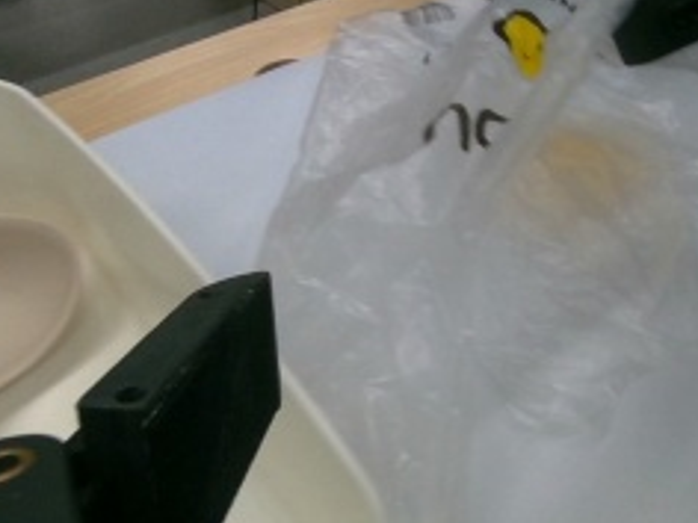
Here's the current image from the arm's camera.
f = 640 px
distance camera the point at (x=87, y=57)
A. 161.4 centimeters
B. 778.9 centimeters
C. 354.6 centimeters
A
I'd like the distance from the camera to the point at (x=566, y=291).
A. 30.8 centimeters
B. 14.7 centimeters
A
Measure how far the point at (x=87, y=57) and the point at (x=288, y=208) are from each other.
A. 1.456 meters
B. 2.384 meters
A
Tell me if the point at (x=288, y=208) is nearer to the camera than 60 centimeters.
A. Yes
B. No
A
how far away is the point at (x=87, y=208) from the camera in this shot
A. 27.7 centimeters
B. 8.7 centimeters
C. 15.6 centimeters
A
